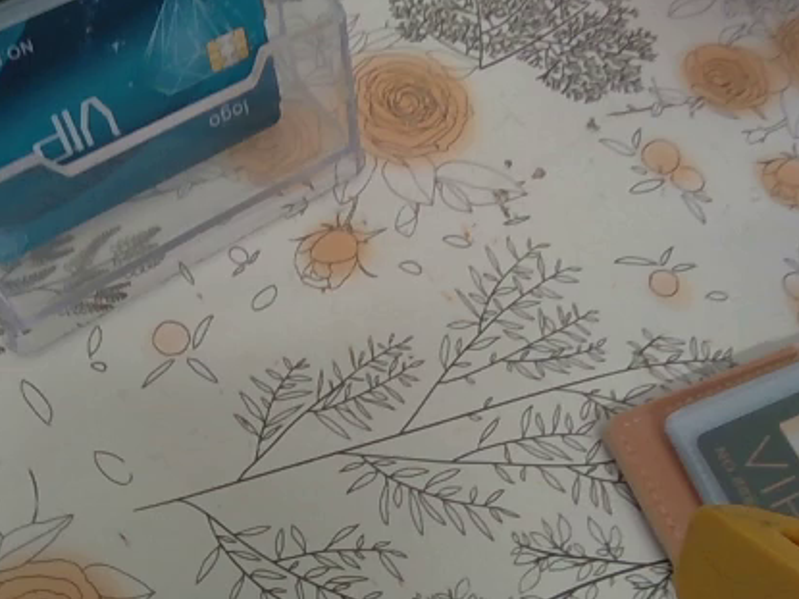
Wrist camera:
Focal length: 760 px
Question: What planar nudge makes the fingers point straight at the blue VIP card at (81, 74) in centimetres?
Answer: Needs 5.2 cm left and 3.7 cm up to point at the blue VIP card at (81, 74).

